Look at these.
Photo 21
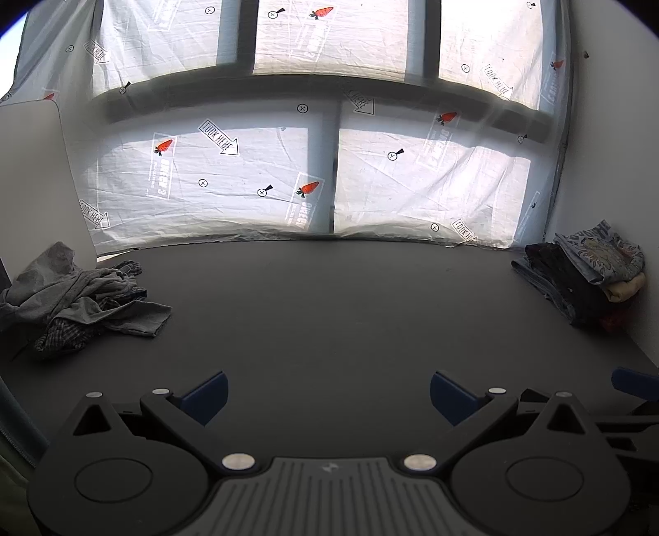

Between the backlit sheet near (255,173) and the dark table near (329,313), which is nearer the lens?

the dark table

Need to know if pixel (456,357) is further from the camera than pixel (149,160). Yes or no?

no

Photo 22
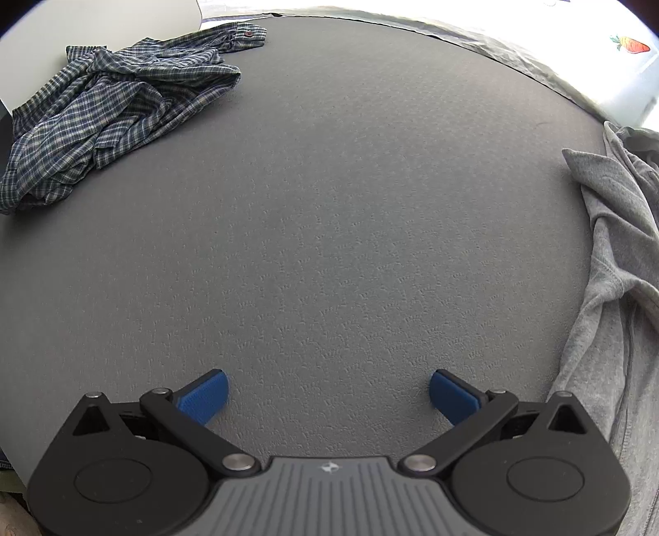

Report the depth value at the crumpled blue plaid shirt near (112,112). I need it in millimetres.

about 205 mm

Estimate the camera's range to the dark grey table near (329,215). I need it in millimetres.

about 189 mm

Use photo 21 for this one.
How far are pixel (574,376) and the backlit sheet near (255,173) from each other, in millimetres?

about 988 mm

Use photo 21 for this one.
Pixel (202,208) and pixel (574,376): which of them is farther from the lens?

pixel (202,208)

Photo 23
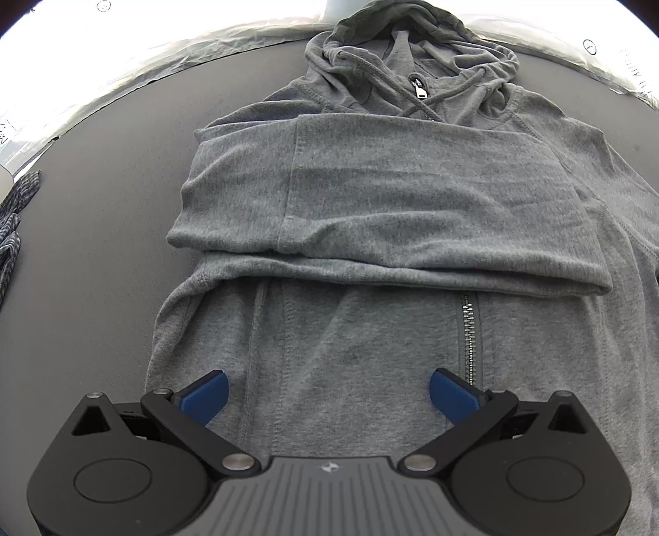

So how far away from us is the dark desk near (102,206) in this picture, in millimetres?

about 246 mm

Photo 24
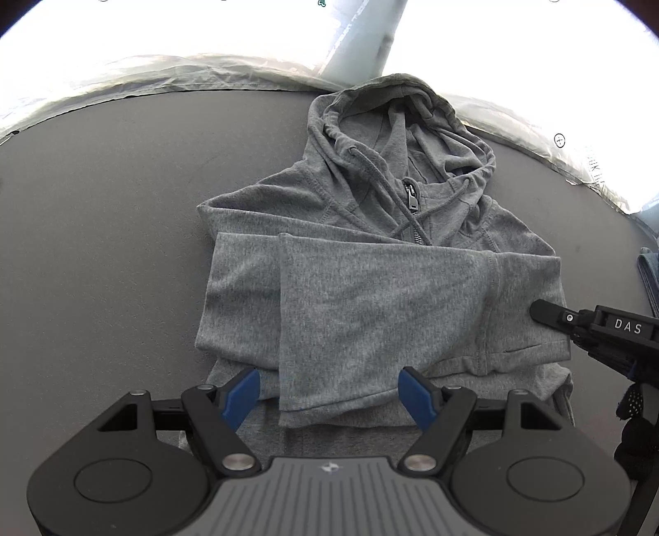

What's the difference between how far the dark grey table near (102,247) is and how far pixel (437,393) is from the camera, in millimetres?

about 130 mm

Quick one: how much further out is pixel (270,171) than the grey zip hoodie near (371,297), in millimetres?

about 99 mm

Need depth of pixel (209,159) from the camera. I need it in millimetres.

about 285 mm

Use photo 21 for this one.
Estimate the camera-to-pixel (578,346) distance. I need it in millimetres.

about 573 mm

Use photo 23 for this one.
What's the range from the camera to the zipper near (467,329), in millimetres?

about 148 mm

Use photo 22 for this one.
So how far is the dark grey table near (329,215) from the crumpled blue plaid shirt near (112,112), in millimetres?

about 255 mm

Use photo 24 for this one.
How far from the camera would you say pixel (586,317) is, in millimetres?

about 150 mm

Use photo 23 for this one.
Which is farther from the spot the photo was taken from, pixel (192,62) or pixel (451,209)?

pixel (192,62)

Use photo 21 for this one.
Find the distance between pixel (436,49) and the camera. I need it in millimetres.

about 650 mm

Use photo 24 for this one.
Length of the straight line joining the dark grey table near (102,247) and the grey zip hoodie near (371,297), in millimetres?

about 247 mm

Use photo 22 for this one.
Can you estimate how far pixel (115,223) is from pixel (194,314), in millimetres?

about 118 mm

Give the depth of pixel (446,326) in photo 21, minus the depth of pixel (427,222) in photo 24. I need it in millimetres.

348 mm

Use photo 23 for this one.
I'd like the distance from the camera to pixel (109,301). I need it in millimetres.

about 199 mm

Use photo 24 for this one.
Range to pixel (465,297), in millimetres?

about 189 mm

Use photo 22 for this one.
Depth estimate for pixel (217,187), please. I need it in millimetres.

about 203 mm

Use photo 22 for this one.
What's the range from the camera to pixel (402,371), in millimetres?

about 152 mm

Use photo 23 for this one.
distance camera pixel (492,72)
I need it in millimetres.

about 205 mm

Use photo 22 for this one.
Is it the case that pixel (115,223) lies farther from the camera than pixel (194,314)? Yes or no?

yes

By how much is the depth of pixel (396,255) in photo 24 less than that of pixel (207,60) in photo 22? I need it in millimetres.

80 mm

